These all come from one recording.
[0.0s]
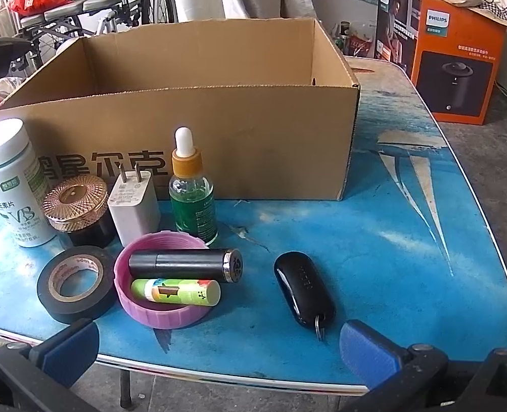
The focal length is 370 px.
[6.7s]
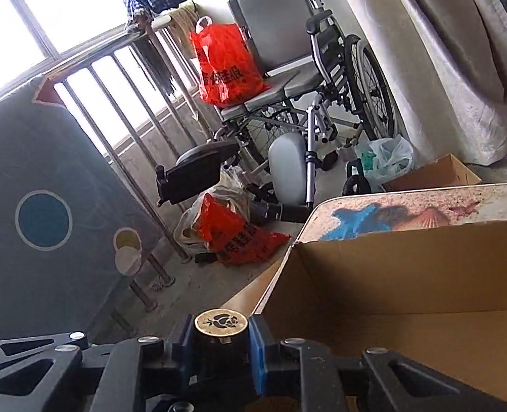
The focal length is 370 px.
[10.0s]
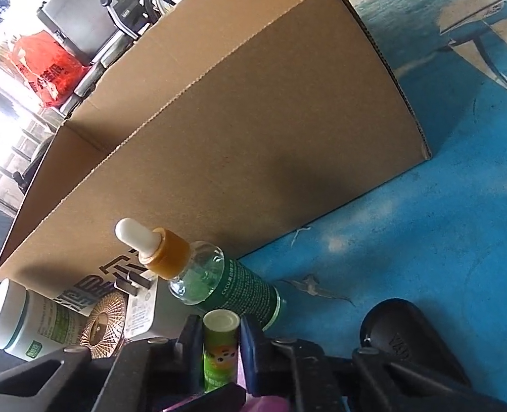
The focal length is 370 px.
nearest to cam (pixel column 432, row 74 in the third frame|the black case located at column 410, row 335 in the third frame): The black case located at column 410, row 335 in the third frame.
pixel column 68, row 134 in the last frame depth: 16.5in.
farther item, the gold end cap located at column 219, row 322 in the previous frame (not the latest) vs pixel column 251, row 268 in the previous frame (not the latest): Pixel column 251, row 268 in the previous frame (not the latest).
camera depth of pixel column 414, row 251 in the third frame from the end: 12.3in.
